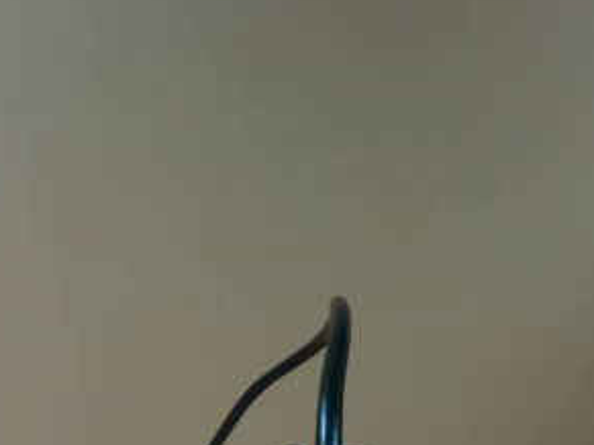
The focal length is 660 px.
Prompt: How far is the spot at 70,209 from where the picture was taken?
Response: 67.7 centimetres

Prompt: Please report the distance between the lens and the spot at 368,37.
Response: 58.1 centimetres

Prompt: What's the depth of the spot at 207,209 in this frame?
Response: 65.9 centimetres

Prompt: Could you estimate how far the spot at 248,37 is from the camera?
Response: 59.5 centimetres

Prompt: What's the camera's distance to the spot at 154,386?
Response: 74.1 centimetres

Prompt: What's the z-distance of the spot at 503,317 from the camera?
Response: 65.9 centimetres

Prompt: depth of the spot at 286,417
Response: 73.3 centimetres

